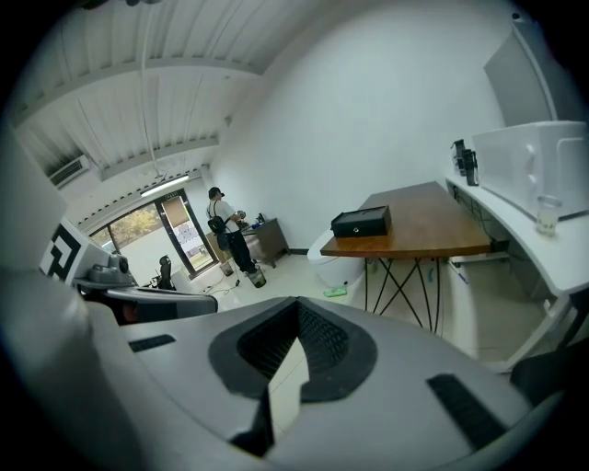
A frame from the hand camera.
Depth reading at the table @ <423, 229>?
Approx. 1.3 ft
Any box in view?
Yes
